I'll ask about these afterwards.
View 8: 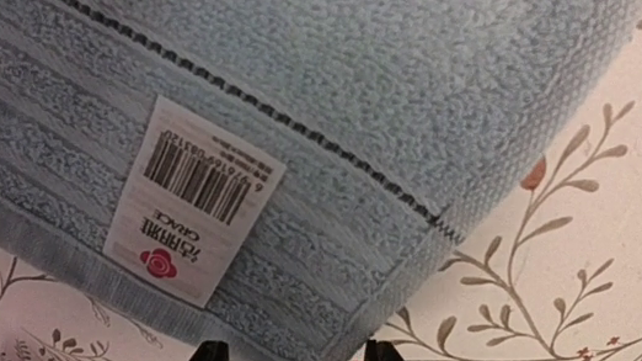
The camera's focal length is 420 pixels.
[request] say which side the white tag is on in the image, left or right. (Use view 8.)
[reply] left
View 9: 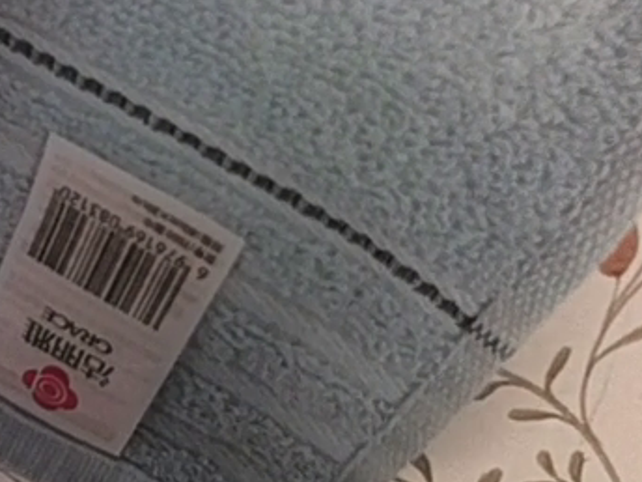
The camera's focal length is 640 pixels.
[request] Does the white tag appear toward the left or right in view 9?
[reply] left
